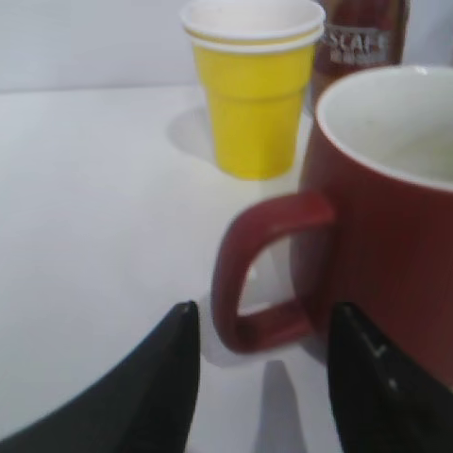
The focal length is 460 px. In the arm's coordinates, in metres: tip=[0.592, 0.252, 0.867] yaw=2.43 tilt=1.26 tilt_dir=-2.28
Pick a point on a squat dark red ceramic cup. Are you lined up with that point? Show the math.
Squat dark red ceramic cup: at (418, 217)
Where the gripper would land if lowered vertically: (258, 435)
Offset right in the picture ≈ 0.037 m
Offset up in the picture ≈ 0.018 m
Picture right, in the arm's axes = (cos(yaw), sin(yaw)) = (cos(2.43), sin(2.43)) = (-0.757, 0.653)
Picture up, in the arm's axes = (-sin(yaw), cos(yaw)) = (-0.653, -0.757)
Move = offset right × picture right + offset up × picture up = 0.037 × (-0.757, 0.653) + 0.018 × (-0.653, -0.757) = (-0.040, 0.011) m
New position = tip + move = (0.592, 0.252) + (-0.040, 0.011) = (0.552, 0.263) m
Length of the move = √((-0.040)² + 0.011²) = 0.041 m
Lined up (within 0.02 m)? 0.041 ≥ 0.02, so no
